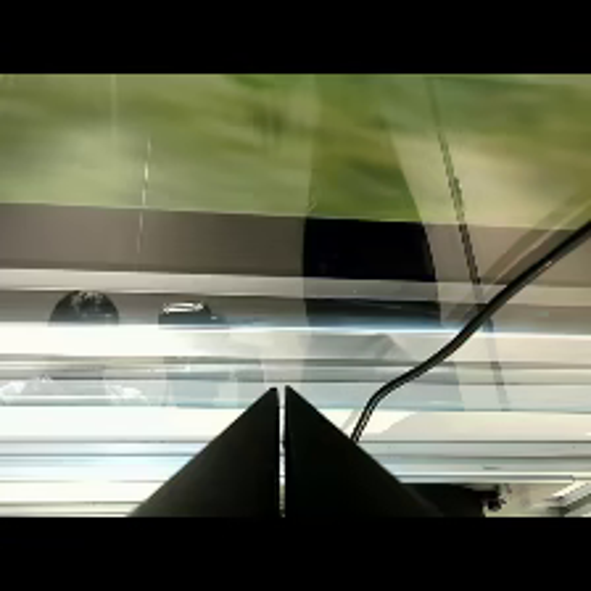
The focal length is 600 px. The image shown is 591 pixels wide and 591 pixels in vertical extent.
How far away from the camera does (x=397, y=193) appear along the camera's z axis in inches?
13.93

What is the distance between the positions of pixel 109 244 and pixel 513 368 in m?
0.31

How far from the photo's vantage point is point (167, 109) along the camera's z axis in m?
0.30

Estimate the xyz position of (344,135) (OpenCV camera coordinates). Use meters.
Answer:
(0.047, -0.103, 0.324)

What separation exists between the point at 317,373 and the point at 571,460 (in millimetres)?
288

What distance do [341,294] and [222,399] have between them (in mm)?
121

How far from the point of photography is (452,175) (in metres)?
0.35

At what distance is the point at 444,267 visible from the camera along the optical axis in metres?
0.40

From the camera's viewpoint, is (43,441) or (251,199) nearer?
(251,199)

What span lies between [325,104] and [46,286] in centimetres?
20.3

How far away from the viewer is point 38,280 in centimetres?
37.8

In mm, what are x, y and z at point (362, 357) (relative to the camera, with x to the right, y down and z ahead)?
(77, 21, 440)

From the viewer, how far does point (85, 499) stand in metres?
0.56

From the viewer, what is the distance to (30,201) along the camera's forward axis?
350mm

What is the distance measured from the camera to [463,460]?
1.801 ft

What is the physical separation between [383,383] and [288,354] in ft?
0.25

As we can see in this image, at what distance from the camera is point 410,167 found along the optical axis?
1.127 ft

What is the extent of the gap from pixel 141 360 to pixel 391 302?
17.8 centimetres

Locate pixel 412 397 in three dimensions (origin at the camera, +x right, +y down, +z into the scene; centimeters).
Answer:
(12.2, 5.4, 47.1)
